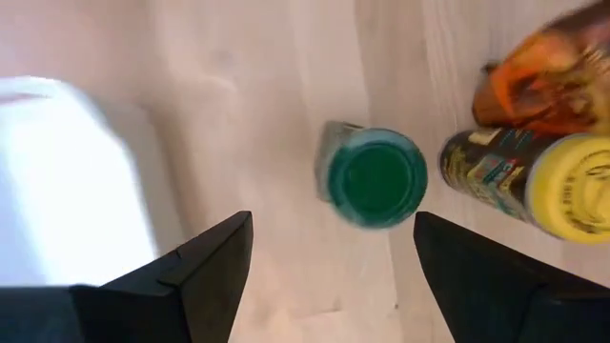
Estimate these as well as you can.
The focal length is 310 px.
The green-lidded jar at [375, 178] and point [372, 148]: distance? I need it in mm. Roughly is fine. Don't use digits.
Thirteen millimetres
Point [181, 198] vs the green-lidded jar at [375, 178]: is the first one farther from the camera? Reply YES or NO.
YES
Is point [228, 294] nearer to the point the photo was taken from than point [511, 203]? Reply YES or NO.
YES
